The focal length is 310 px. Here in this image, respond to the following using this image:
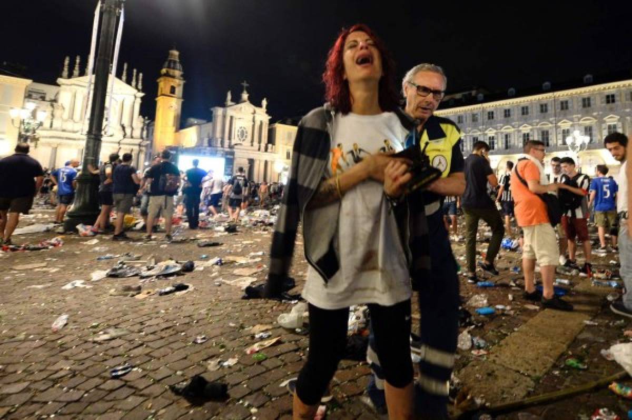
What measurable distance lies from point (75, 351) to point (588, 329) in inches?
194

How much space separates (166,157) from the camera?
855cm

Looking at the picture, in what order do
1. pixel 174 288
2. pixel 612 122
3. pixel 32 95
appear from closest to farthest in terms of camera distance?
1. pixel 174 288
2. pixel 612 122
3. pixel 32 95

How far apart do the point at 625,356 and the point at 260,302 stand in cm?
354

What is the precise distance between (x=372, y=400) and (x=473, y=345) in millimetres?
1449

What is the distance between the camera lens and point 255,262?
6.49 m

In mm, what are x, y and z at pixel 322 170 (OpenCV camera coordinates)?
(29, -174, 1383)

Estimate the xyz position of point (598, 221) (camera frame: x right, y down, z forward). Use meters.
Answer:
(6.89, 0.28, 7.59)

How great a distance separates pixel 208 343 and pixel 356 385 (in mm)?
1450

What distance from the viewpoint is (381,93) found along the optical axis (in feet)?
5.19

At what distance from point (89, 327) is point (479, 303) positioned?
177 inches

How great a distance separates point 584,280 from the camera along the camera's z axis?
509cm

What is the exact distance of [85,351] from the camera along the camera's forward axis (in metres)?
2.73

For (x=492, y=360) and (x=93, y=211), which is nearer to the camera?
(x=492, y=360)

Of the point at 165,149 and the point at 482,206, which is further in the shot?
the point at 165,149

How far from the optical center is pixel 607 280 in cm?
496

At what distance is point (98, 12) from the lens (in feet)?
31.4

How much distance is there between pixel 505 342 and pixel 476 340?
25cm

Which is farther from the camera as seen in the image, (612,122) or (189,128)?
(189,128)

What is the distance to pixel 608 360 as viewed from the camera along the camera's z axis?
8.48ft

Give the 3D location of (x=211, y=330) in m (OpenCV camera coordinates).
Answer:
(-1.08, 1.25, 3.22)

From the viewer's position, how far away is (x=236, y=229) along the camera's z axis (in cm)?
1115

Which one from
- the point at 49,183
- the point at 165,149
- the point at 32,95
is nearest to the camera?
the point at 165,149
